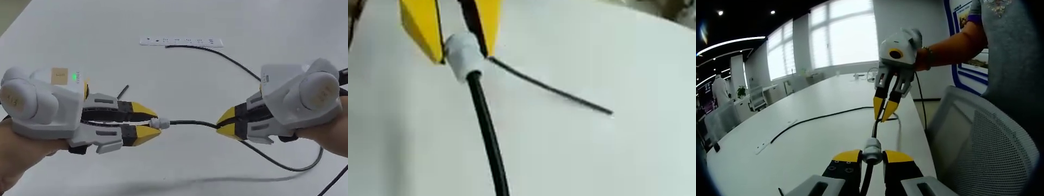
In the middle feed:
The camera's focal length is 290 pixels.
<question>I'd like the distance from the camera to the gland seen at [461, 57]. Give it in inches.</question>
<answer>Its depth is about 6.4 in.</answer>
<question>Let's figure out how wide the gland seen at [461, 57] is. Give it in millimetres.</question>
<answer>About 20 mm.</answer>
